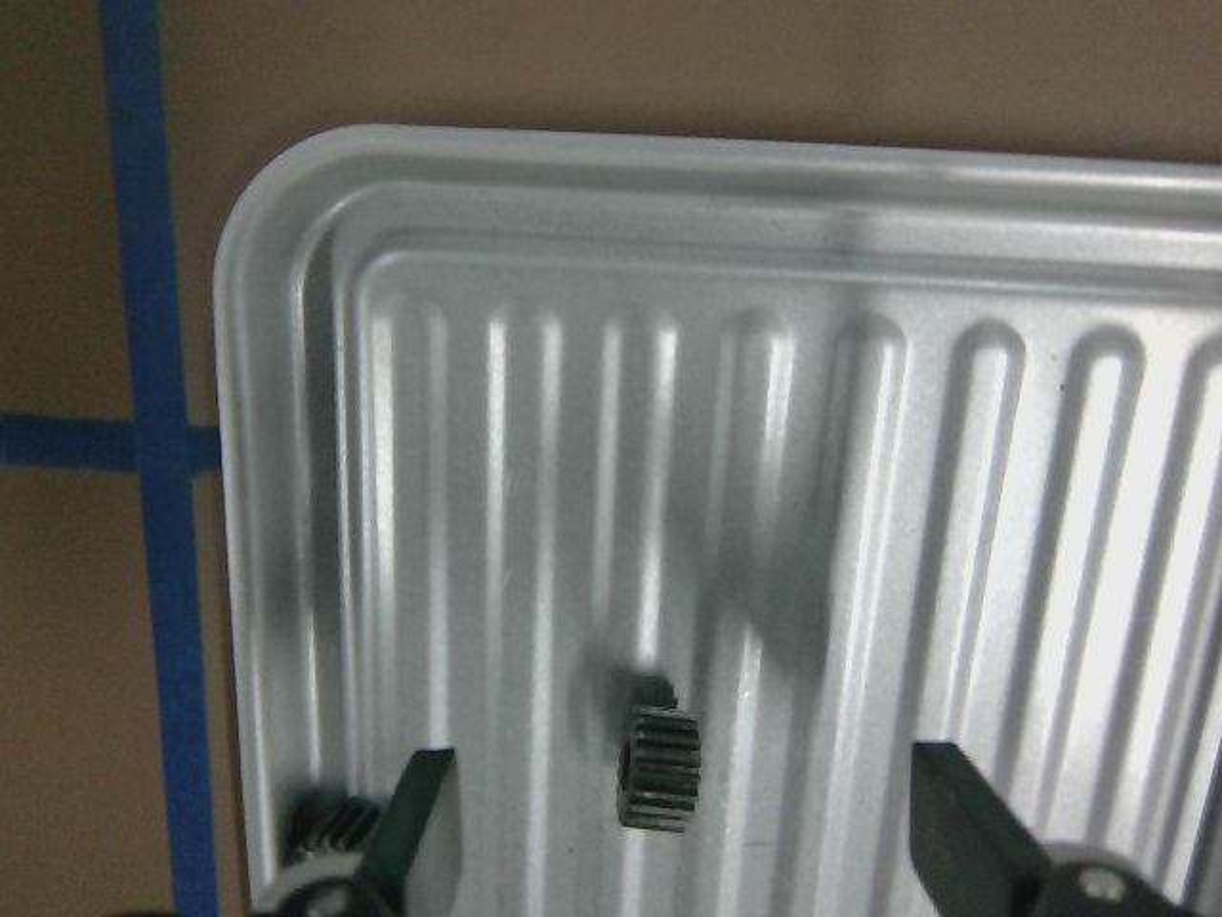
Along its longest axis, the small dark gear located at x=659, y=759 measures 0.021 meters.
The span of the small dark gear located at x=659, y=759 from edge to edge is 0.015 meters.
Looking through the camera, the small dark gear located at x=659, y=759 is about 0.157 meters away.
